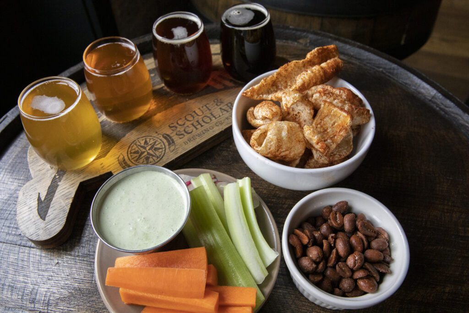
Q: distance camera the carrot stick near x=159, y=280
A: 51.3 centimeters
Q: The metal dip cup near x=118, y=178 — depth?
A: 56.0 centimeters
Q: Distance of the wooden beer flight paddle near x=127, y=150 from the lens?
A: 63.2 centimeters
